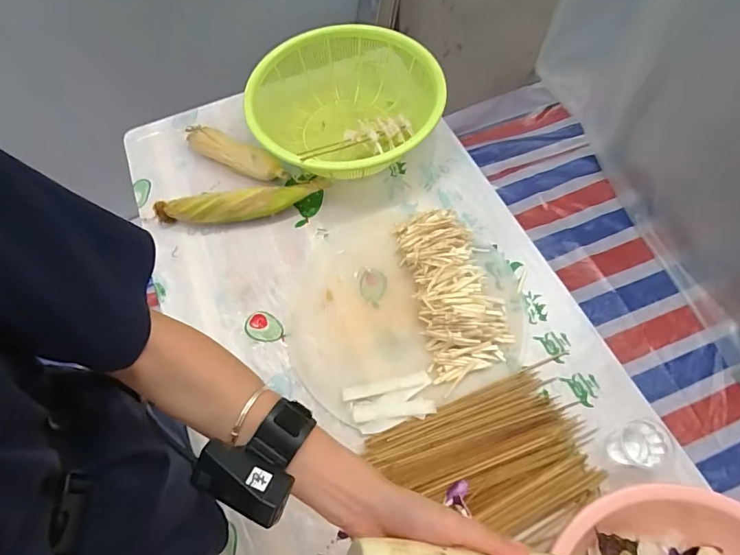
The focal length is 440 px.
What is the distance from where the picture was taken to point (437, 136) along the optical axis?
75.7 centimetres

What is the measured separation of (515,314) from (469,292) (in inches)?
3.29

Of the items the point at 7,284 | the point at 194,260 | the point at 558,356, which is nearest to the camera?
the point at 7,284

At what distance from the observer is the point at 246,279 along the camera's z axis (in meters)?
0.679

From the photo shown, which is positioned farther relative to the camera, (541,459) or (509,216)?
(509,216)

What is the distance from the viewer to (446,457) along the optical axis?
0.565 m

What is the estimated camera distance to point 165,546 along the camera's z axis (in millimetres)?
394

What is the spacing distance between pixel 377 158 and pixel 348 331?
0.864 ft

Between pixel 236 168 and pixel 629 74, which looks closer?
pixel 236 168

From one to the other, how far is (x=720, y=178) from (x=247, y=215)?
4.682 feet

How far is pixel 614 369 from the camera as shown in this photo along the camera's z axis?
0.614 meters

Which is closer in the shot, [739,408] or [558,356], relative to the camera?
[558,356]

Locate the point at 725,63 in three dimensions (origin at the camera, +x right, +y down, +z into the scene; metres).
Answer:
(1.019, -0.616, 1.280)

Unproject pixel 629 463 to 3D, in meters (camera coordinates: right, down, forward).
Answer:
(0.317, 0.227, 0.556)

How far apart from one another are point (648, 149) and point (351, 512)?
1575 millimetres

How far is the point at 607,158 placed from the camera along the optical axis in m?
1.572

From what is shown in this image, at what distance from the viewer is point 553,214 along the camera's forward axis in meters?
1.528

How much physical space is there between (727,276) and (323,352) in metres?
1.332

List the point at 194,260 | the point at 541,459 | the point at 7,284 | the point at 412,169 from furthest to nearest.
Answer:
the point at 412,169
the point at 194,260
the point at 541,459
the point at 7,284

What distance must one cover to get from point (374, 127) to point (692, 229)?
4.001 feet

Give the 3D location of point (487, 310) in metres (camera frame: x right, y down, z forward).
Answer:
(0.163, 0.045, 0.617)

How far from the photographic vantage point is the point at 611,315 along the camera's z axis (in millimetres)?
1369

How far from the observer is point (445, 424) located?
582mm
